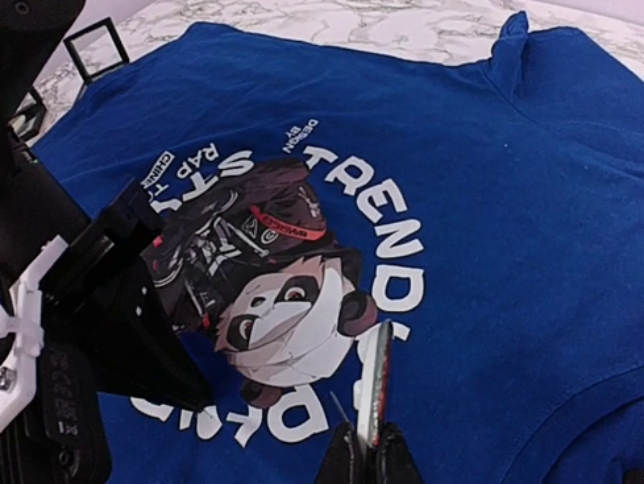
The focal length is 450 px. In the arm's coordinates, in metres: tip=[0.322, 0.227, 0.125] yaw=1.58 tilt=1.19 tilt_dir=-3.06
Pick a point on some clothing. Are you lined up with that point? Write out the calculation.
Clothing: pixel (515, 205)
Going straight down, the gripper lands at: (366, 440)
Gap right in the image ≈ 0.074 m
Gap up in the image ≈ 0.151 m
Image right, in the arm's axes = (cos(yaw), sin(yaw)) = (cos(1.58), sin(1.58)) = (-0.009, 1.000)
Image up, in the arm's axes = (-sin(yaw), cos(yaw)) = (-1.000, -0.009)
Move = gap right × image right + gap up × image up = 0.074 × (-0.009, 1.000) + 0.151 × (-1.000, -0.009) = (-0.152, 0.073) m
Target = tip + move = (0.322, 0.227) + (-0.152, 0.073) = (0.170, 0.300) m
Distance to move = √((-0.152)² + 0.073²) = 0.169 m
Lined up (within 0.02 m)? 0.169 ≥ 0.02, so no
